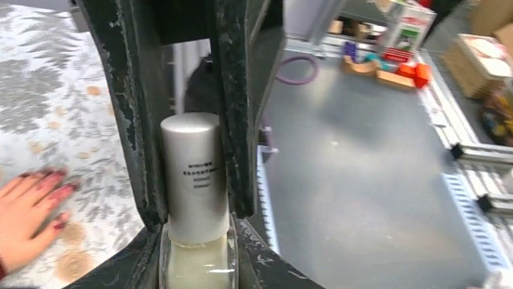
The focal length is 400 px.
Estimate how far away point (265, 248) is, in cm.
11.2
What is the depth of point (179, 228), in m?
0.103
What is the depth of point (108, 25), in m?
0.090
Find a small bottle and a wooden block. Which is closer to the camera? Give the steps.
Small bottle: at (199, 238), depth ≈ 10.3 cm
Wooden block: at (388, 78), depth ≈ 80.6 cm
Comparison: 10.3 < 80.6
Answer: small bottle
